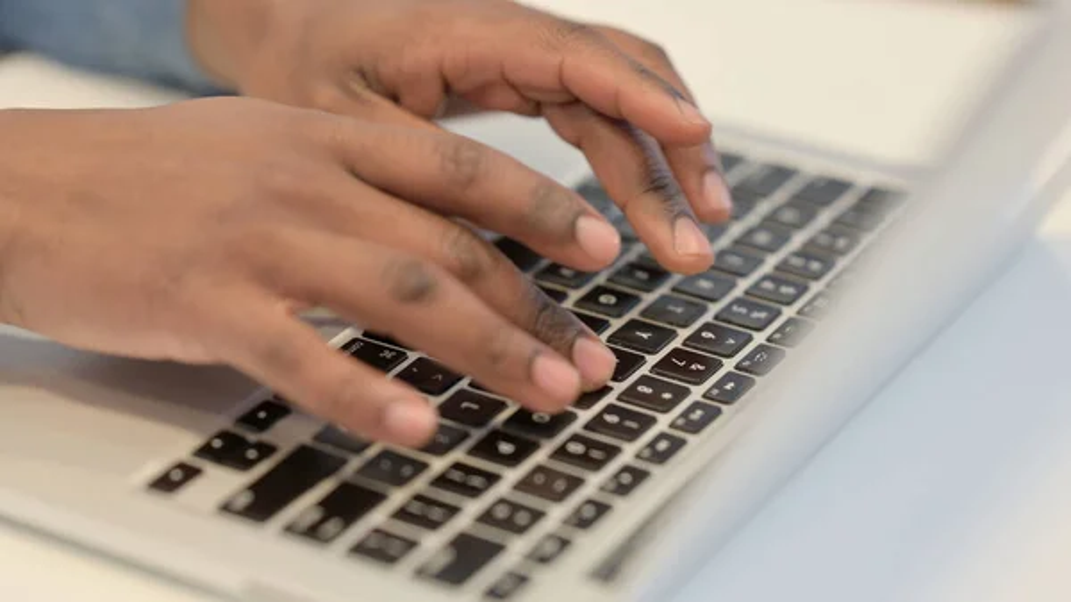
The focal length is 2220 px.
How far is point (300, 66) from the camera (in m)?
0.87
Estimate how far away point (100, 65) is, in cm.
96.9
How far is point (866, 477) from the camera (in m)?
0.69
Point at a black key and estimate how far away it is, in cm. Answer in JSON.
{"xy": [282, 483], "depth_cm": 64.9}
